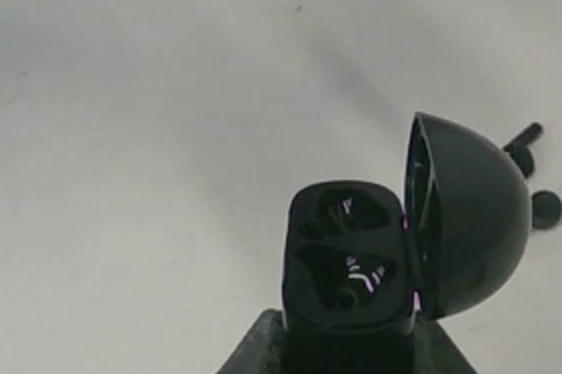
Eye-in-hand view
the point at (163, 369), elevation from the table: 0 mm
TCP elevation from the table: 129 mm
